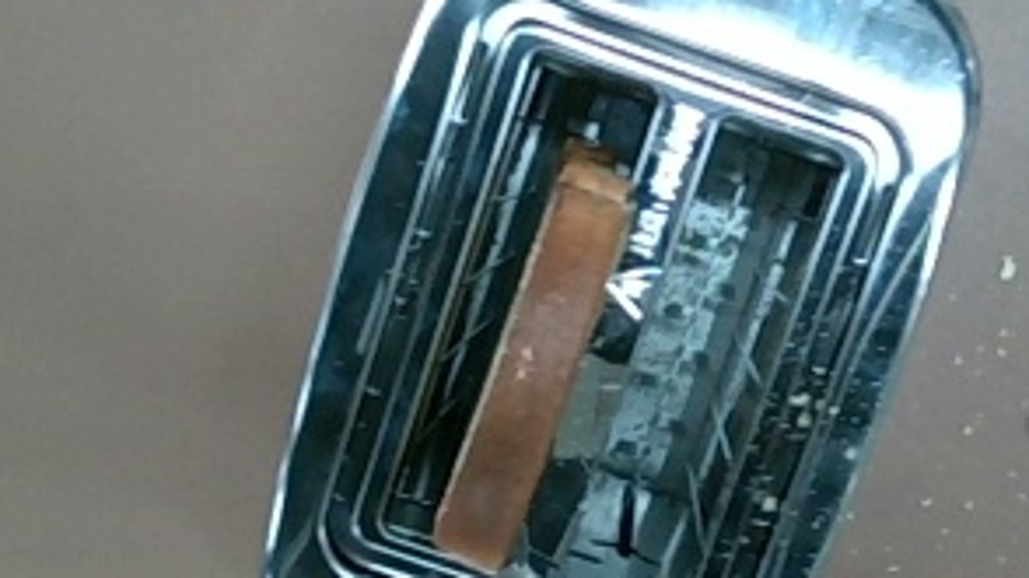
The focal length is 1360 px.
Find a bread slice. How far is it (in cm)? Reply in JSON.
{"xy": [530, 359], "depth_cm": 31.6}
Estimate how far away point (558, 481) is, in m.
0.373
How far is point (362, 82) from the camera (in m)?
0.531
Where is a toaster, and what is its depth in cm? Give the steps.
Position in the image: (635, 394)
Opposite edges: (355, 197), (890, 385)
Size in pixels = sqrt((890 - 355)^2 + (385 - 197)^2) = 567 px
Real size: about 15.1 cm
Depth = focal length * real size / size in pixels = 1360 * 15.1 / 567 = 36.2 cm
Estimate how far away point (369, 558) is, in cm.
37.3
